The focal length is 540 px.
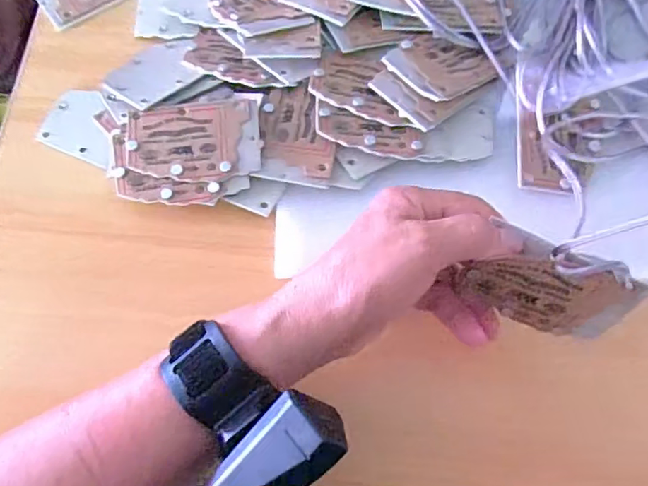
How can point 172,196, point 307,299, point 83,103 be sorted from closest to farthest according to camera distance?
point 307,299 < point 172,196 < point 83,103

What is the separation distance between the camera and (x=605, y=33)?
0.41 m

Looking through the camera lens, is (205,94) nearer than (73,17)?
Yes

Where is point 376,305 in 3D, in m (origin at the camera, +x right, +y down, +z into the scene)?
(0.024, 0.029, 0.249)

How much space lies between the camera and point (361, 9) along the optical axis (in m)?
0.39

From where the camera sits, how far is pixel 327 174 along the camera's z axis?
13.60 inches

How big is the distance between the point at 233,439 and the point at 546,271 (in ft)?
0.57

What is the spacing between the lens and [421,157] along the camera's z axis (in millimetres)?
357

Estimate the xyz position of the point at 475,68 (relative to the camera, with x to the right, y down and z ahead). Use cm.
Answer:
(10.2, -11.7, 38.7)

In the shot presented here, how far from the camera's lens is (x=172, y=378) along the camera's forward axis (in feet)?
0.79

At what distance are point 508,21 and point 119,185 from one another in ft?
0.97

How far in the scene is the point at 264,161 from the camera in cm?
34.8

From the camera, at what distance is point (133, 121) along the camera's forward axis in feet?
1.16

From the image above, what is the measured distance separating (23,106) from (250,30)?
0.17m

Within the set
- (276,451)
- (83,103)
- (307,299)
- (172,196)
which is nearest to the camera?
(276,451)

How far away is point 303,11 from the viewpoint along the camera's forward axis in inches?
15.19

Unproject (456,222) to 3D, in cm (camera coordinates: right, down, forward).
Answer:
(6.0, -0.9, 25.4)

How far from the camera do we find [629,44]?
16.01 inches

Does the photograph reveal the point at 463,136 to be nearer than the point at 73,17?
Yes

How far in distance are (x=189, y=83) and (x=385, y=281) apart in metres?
0.21

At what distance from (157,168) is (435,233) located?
0.607ft

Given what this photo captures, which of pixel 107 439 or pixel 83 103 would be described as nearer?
pixel 107 439
